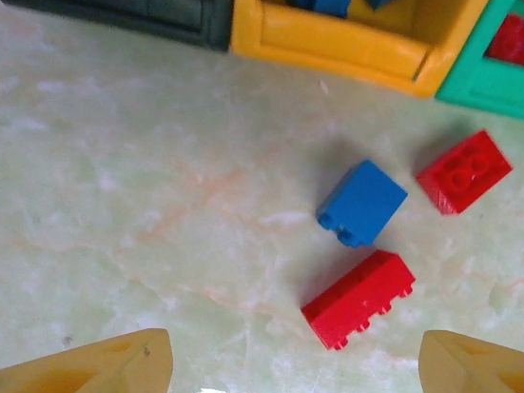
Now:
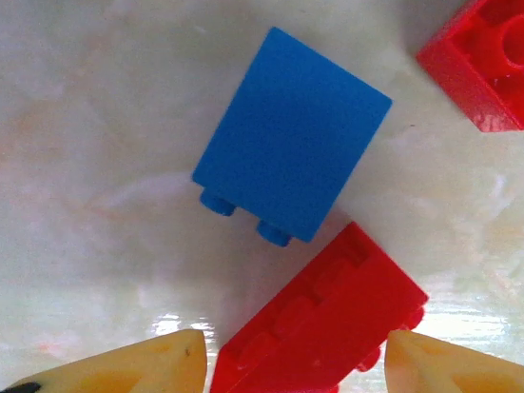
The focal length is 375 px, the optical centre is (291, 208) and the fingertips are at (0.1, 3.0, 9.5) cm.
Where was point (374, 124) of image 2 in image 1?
[400, 202]
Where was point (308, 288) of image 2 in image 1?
[356, 275]
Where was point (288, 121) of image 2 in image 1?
[367, 194]
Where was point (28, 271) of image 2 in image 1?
[213, 249]
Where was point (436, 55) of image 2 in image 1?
[424, 178]
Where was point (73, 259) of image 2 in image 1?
[237, 246]
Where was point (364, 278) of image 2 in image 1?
[388, 267]
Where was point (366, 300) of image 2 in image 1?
[387, 277]
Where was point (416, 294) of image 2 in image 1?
[410, 277]
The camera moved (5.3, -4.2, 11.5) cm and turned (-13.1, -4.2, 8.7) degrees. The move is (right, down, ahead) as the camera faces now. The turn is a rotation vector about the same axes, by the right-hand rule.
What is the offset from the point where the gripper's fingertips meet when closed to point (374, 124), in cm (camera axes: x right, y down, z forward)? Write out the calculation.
In image 1: (400, 202)
Lens distortion: small
With the camera's turn undone = (400, 202) rotated by (13.1, 4.2, -8.7) degrees = (426, 93)
Shift in x = 426 - 374 = 52 px
Pixels from centre = 426 - 291 = 135 px
Depth = (focal length * move right - pixels from centre * move ahead) / shift = (375 * 5.3 - 135 * 11.5) / 52 = (1987.5 - 1552.5) / 52 = 435 / 52 = 8.4 cm
Right of the camera = (x - centre x) * depth / focal length = (374 - 291) * 8.4 / 375 = 1.9 cm
Down from the camera = (y - centre y) * depth / focal length = (124 - 208) * 8.4 / 375 = -1.9 cm
Offset = (right, down, depth) - fingertips = (1.9, -1.9, 8.4) - (0.1, 3.0, 9.5) = (1.8, -4.9, -1.1) cm
Between the fingers? no
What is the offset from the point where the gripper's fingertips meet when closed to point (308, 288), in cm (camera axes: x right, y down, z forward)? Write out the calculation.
In image 1: (356, 275)
Lens distortion: small
With the camera's turn undone = (356, 275) rotated by (13.1, 4.2, -8.7) degrees = (387, 176)
Shift in y = 176 - 288 = -112 px
Pixels from centre = 176 - 208 = -32 px
Depth = (focal length * move down - pixels from centre * move ahead) / shift = (375 * (-4.2) - (-32) * 11.5) / (-112) = (-1575 - (-368)) / (-112) = -1207 / (-112) = 10.8 cm
Right of the camera = (x - centre x) * depth / focal length = (308 - 291) * 10.8 / 375 = 0.5 cm
Down from the camera = (y - centre y) * depth / focal length = (288 - 208) * 10.8 / 375 = 2.3 cm
Offset = (right, down, depth) - fingertips = (0.5, 2.3, 10.8) - (0.1, 3.0, 9.5) = (0.4, -0.7, 1.3) cm
Between the fingers? maybe
